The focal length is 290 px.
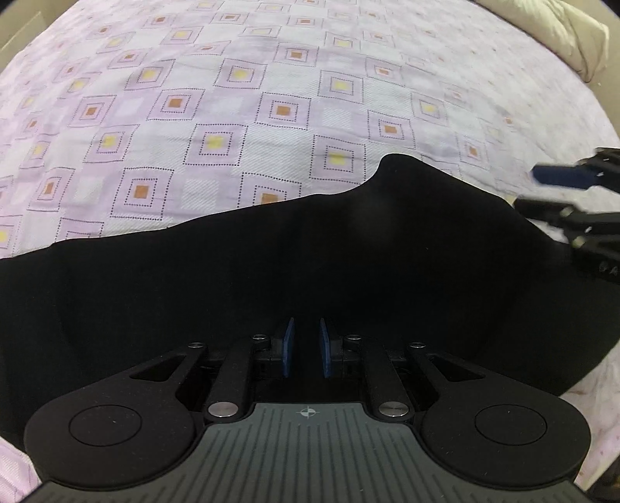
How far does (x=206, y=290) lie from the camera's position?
0.447ft

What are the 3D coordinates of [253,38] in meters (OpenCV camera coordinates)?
(-0.058, -0.221, 0.214)

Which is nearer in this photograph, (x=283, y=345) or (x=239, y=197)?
(x=283, y=345)

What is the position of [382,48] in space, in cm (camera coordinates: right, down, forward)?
(7.7, -23.6, 24.4)

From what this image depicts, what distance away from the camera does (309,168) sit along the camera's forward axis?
172 millimetres

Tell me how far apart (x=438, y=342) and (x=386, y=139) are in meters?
0.149

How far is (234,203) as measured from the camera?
0.156 metres

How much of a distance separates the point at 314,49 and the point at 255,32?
0.066 meters

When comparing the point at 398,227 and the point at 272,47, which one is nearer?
the point at 398,227

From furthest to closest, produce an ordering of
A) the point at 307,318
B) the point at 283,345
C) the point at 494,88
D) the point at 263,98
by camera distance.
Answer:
the point at 494,88 > the point at 263,98 > the point at 307,318 > the point at 283,345

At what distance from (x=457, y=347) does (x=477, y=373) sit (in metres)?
0.095

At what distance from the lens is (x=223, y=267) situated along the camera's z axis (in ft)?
0.457

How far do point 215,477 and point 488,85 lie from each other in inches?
17.04

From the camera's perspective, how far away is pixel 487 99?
0.255m

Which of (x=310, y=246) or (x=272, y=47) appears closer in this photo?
(x=310, y=246)

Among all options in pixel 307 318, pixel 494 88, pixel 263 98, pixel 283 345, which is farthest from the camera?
pixel 494 88

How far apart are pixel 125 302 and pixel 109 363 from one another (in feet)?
0.118

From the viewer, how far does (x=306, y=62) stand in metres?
0.212

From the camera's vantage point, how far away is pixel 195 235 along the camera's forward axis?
0.140m

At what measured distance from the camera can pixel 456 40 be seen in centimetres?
29.9

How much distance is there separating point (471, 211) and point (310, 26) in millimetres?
263

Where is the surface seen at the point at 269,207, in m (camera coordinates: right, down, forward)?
(-0.023, -0.029, 0.150)

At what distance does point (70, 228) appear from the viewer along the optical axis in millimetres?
135
